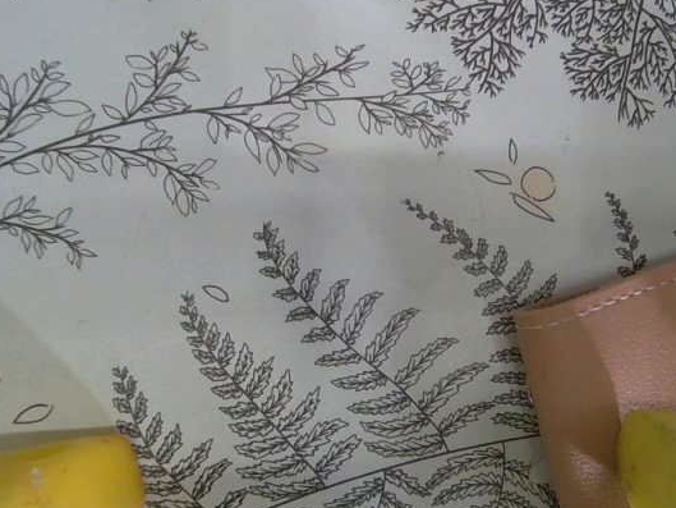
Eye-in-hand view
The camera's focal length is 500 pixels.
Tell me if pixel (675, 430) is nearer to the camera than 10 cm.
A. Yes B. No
A
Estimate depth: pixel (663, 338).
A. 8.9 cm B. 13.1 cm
A
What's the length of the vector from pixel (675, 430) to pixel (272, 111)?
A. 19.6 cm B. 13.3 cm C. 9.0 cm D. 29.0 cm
C
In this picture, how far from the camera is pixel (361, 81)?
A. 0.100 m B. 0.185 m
A
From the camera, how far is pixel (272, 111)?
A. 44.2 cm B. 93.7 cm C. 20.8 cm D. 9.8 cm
D
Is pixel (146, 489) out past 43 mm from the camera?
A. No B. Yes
B
